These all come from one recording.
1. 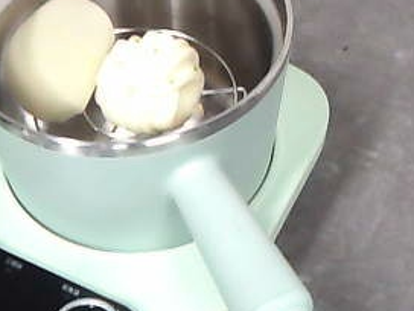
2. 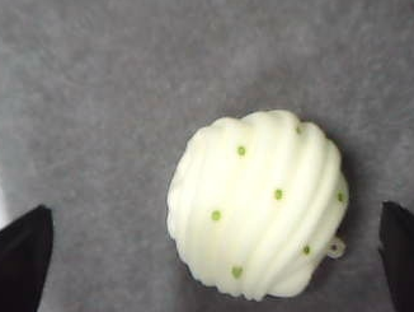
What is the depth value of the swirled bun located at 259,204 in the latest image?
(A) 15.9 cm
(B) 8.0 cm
(A) 15.9 cm

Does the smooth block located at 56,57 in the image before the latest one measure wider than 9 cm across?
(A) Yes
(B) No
(B) No

